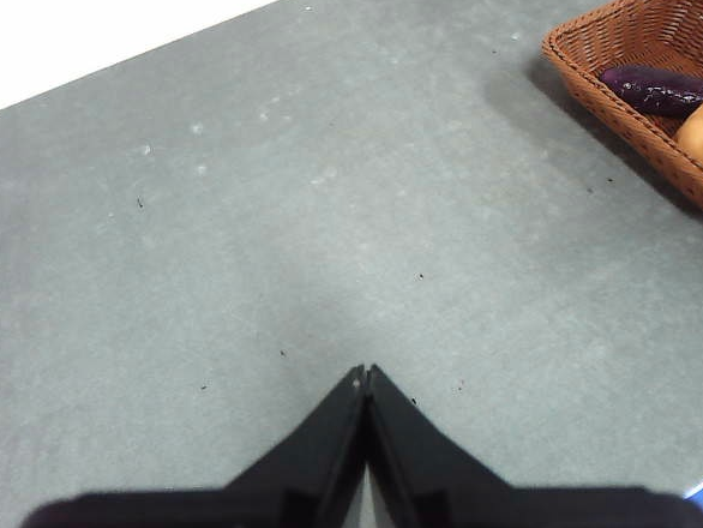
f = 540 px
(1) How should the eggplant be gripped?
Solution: Gently, around its middle
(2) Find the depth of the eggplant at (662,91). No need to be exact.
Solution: about 53 centimetres
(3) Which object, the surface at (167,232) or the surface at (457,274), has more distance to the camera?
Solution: the surface at (167,232)
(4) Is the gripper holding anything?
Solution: No, it's empty
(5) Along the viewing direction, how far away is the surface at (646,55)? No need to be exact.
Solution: about 62 centimetres
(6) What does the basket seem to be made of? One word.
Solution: Wicker
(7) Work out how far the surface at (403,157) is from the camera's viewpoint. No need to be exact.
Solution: about 59 centimetres
